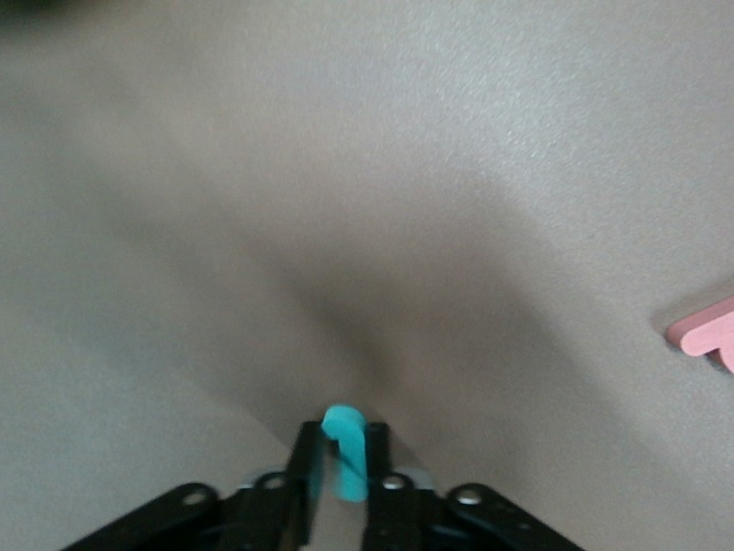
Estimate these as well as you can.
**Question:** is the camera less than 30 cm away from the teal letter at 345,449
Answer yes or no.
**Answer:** Yes.

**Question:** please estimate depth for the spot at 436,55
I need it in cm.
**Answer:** Estimated at 12.7 cm.

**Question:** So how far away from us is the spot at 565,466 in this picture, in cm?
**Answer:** Somewhere near 15.0 cm.

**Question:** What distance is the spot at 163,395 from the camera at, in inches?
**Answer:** Depth: 6.5 in.

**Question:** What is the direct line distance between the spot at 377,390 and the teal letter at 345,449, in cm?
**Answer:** Somewhere around 2.2 cm.

